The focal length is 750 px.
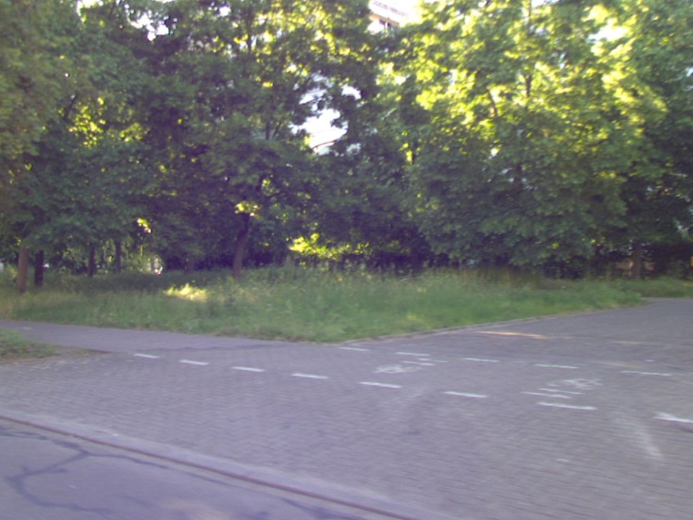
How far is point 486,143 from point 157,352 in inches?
570

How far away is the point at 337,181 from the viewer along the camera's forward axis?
2150 cm

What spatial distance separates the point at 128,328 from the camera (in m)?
14.8

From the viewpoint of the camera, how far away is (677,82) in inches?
1055

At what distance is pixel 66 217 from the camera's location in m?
18.6

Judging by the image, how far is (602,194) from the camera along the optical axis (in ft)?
74.3

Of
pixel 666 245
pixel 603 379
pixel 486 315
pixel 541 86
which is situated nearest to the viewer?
pixel 603 379

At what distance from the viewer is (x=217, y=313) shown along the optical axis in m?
15.2

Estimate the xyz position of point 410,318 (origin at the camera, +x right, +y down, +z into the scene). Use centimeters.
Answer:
(119, 109, 1483)

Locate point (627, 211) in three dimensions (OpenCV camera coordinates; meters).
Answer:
(7.99, -1.36, 22.86)

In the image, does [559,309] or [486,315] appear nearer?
[486,315]

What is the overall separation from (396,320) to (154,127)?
901 centimetres

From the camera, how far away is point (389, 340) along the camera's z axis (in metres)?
12.8

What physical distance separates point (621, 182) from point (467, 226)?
5.03 m

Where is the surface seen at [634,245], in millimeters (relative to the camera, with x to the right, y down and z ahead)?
(10520, -537, 29460)

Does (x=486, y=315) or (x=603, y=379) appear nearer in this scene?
(x=603, y=379)

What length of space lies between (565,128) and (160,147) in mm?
10977

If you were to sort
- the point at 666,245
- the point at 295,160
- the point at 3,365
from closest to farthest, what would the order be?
the point at 3,365, the point at 295,160, the point at 666,245

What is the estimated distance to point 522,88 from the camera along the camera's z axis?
24.0m

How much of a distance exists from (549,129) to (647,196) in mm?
7478

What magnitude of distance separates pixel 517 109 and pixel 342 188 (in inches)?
207

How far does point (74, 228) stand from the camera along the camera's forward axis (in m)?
17.7

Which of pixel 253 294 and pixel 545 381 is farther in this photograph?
pixel 253 294
